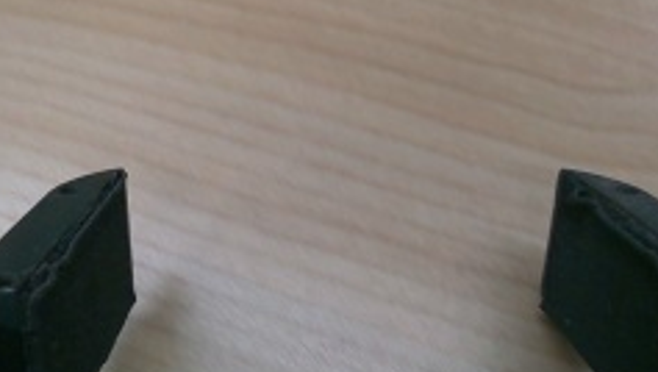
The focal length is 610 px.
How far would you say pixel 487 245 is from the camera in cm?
11.9

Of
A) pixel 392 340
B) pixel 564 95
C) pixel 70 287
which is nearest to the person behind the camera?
pixel 70 287

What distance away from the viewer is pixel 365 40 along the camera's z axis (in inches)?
5.59

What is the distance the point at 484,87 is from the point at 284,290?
0.209 feet

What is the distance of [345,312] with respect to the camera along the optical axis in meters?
0.113

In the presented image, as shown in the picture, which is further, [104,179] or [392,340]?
[392,340]

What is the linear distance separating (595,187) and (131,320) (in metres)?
0.082

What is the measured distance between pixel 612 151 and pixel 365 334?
0.213ft

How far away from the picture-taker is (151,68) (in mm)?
138

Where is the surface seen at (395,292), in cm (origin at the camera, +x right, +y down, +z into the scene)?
(1.2, 2.0, 11.4)

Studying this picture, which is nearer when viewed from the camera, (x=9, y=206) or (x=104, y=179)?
(x=104, y=179)

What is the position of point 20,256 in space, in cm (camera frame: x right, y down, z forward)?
(-3.5, 0.8, 6.6)

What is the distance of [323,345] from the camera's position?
0.110m

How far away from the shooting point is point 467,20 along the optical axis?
5.70 inches

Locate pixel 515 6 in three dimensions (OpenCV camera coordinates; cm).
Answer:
(4.5, -4.3, 14.7)

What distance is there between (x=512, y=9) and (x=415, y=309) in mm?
78

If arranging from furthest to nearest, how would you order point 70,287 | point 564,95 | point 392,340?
point 564,95 > point 392,340 > point 70,287

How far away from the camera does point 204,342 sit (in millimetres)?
110

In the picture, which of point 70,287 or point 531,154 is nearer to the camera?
point 70,287

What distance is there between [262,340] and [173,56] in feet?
0.229

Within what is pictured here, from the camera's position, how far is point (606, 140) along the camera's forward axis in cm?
13.0

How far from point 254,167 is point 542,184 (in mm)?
59

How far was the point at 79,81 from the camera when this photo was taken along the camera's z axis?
0.136 metres
